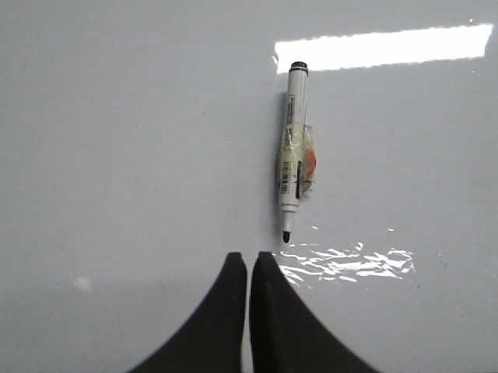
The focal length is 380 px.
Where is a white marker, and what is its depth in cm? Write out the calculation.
Position in the image: (291, 151)
Edge pixels: (286, 242), (297, 62)
Size in pixels = √((297 - 286)² + (242 - 62)²) = 180 px
True size ≈ 13.3 cm
Depth = focal length × true size / size in pixels = 380 × 13.3 / 180 = 28.1 cm
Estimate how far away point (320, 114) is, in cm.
31.0
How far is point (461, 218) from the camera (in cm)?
28.8
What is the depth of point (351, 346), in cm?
26.5
